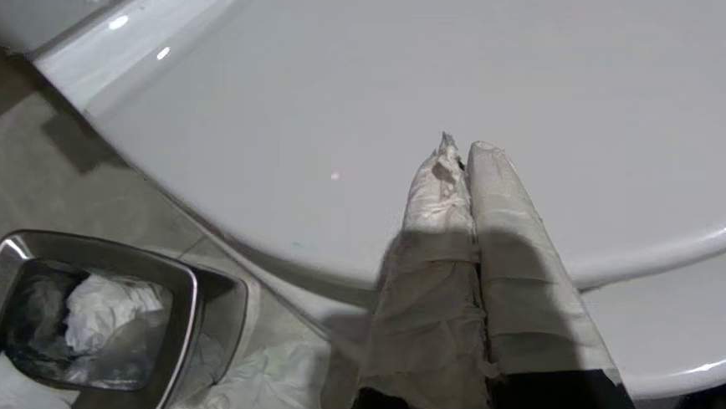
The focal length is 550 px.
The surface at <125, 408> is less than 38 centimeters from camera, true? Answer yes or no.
No
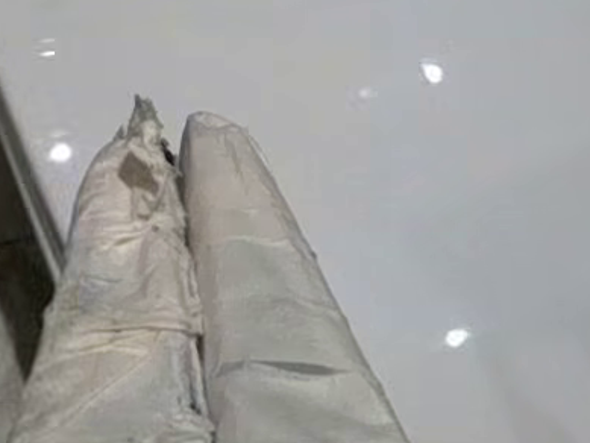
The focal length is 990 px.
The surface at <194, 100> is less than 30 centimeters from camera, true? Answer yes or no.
No
